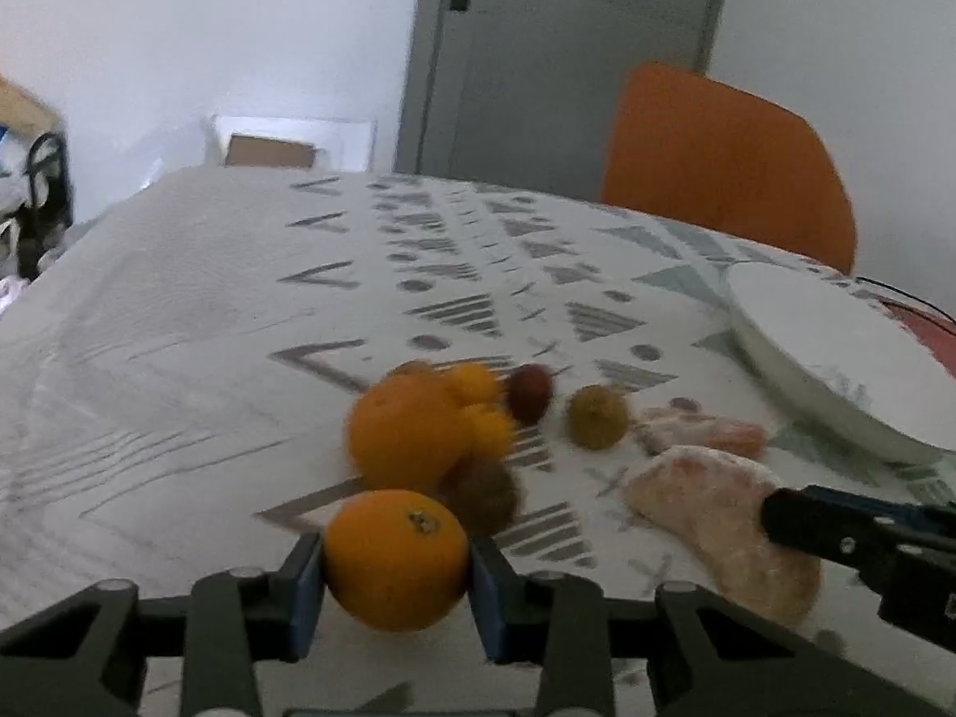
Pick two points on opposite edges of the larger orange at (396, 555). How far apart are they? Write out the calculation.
Real span ~ 3.4 cm
Edges: (396, 490), (396, 631)
Span in the image = 631 - 490 = 141 px
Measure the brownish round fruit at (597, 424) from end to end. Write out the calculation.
Real span ~ 2.7 cm
Edges: (597, 386), (597, 450)
Span in the image = 450 - 386 = 64 px
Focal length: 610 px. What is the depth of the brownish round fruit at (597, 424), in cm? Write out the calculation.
Distance from the camera = focal length * real span / span in the image = 610 * 2.7 / 64 = 25.7 cm
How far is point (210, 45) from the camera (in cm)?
138.3
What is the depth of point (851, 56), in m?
0.882
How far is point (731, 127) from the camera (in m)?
0.740
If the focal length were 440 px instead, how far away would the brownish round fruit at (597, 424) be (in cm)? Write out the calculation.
Distance from the camera = focal length * real span / span in the image = 440 * 2.7 / 64 = 18.6 cm
